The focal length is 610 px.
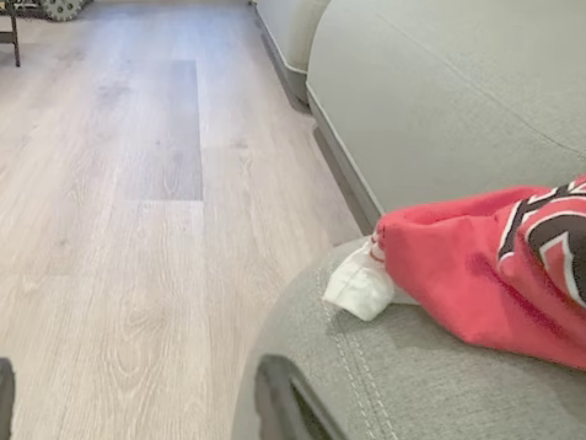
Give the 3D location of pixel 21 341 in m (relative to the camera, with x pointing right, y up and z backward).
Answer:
(-0.372, -0.169, -0.795)

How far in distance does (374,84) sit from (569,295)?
34.95 inches

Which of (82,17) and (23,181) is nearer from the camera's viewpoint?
(23,181)

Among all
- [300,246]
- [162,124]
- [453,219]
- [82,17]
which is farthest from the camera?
[82,17]

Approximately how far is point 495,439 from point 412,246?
0.100 m

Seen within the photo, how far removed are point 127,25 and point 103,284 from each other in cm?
216.0

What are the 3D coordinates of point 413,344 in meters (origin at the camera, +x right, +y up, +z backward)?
(0.058, -0.063, -0.326)

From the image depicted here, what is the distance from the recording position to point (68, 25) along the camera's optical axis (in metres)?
2.782

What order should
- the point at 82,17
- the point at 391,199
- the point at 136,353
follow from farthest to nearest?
the point at 82,17, the point at 391,199, the point at 136,353

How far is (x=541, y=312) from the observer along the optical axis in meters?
0.300

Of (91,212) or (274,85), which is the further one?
(274,85)

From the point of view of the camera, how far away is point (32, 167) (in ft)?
4.358

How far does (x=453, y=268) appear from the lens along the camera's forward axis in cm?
32.4

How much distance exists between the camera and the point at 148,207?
3.954 ft

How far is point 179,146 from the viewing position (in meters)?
1.508

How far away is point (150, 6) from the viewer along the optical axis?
127.92 inches

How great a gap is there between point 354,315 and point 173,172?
1060 millimetres

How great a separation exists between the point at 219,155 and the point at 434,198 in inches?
29.70

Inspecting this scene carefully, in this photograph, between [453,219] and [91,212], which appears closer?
[453,219]

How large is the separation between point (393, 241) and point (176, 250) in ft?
2.551

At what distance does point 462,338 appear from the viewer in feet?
1.030

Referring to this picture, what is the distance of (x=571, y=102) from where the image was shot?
0.728 m

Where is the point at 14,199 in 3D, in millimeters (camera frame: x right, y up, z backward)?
(-560, 46, -1181)
